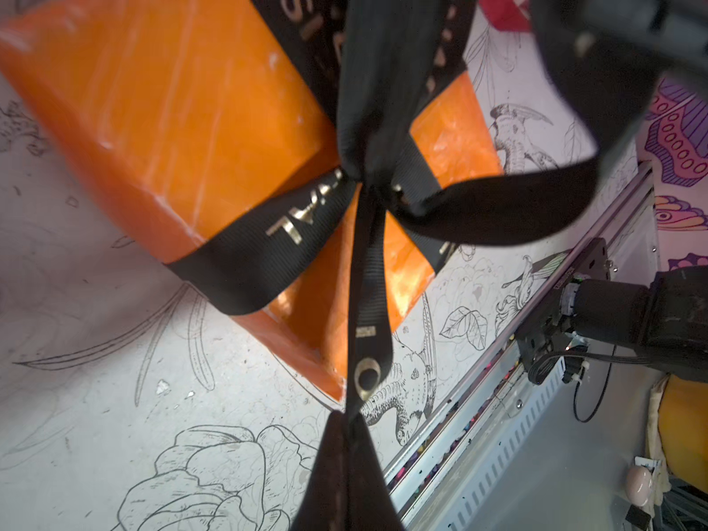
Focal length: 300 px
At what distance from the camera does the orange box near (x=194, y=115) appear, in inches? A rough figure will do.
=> about 3 inches
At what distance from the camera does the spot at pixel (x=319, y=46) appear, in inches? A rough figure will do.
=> about 4 inches
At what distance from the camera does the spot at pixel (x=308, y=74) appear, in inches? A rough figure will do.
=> about 4 inches
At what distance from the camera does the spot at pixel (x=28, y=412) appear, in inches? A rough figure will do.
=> about 5 inches
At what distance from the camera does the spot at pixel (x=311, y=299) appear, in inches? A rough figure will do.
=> about 4 inches
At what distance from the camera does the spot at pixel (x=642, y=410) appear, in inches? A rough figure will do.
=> about 22 inches
